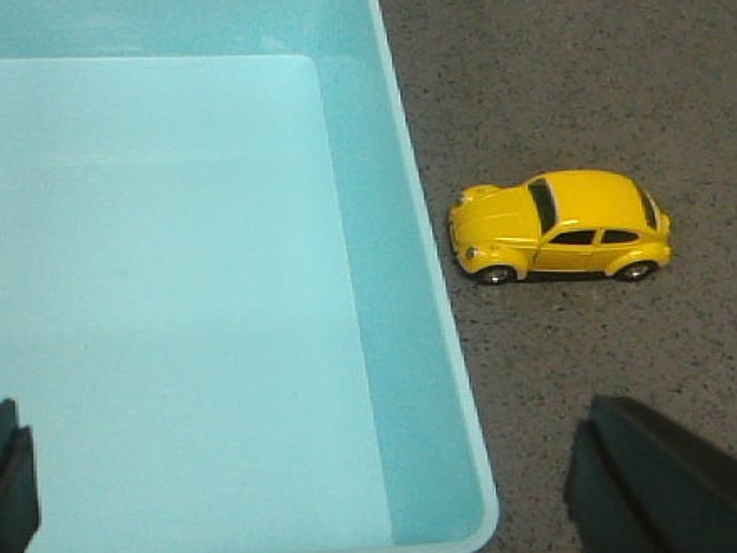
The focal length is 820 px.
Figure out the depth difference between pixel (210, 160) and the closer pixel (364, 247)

Roughly 0.054m.

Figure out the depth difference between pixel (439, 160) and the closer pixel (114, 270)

Roughly 0.068m.

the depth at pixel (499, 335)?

Roughly 0.383m.

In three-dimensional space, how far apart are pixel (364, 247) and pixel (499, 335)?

Roughly 0.077m.

